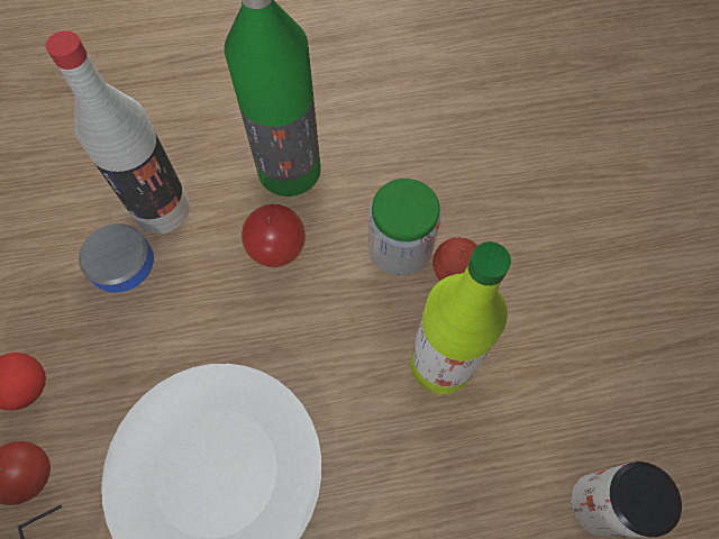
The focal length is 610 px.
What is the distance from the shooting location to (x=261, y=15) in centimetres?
57.7

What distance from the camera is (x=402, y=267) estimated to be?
75.3 centimetres

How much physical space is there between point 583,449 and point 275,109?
51.7cm

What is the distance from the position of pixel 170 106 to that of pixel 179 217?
0.200 metres

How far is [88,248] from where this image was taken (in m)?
0.758

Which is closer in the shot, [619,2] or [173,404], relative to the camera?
[173,404]

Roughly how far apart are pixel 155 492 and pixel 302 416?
7.12 inches

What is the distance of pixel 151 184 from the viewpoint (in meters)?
0.709

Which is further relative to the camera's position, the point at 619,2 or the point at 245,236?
the point at 619,2

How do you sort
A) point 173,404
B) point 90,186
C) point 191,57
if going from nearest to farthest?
point 173,404, point 90,186, point 191,57

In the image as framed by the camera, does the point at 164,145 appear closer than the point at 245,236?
No

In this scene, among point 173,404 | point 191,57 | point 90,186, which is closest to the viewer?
point 173,404

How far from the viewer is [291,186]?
0.808 metres

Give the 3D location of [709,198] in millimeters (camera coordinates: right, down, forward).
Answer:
(478, -98, 829)

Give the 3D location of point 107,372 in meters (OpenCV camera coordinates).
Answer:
(-0.304, 0.124, 0.730)

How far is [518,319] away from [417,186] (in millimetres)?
212

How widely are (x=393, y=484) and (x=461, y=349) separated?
21.8cm

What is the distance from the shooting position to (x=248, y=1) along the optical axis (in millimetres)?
564

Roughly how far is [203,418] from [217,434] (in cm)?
2.5

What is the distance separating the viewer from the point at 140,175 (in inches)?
27.03

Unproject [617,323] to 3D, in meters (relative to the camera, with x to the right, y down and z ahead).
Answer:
(0.321, 0.068, 0.756)

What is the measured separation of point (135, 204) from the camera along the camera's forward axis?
0.736m

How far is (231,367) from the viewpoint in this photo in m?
0.715
